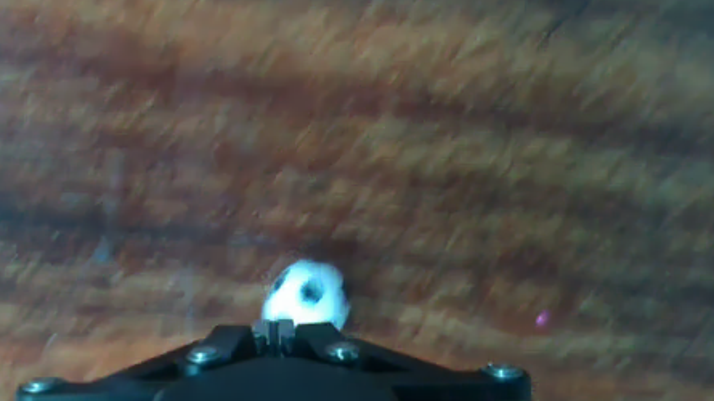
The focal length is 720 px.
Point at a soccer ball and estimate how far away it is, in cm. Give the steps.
Position in the image: (305, 300)
Endpoints: (271, 288), (345, 298)
Apparent span = √((345 − 271)² + (298 − 288)²) = 75 px
Actual span ≈ 3.3 cm
Distance from the camera = focal length × actual span / apparent span = 720 × 3.3 / 75 = 31.7 cm
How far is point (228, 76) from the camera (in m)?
0.335
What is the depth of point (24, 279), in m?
0.331
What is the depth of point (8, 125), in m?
0.329
